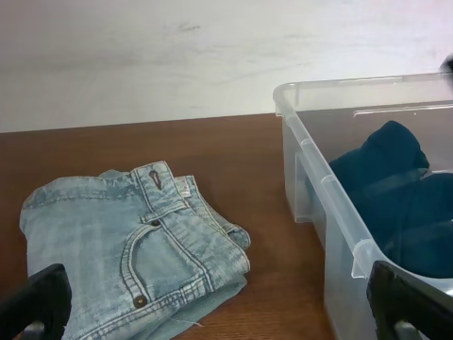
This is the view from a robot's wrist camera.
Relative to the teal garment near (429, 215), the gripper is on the left.
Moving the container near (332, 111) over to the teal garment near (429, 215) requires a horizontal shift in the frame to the right.
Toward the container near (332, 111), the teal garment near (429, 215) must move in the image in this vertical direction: up.
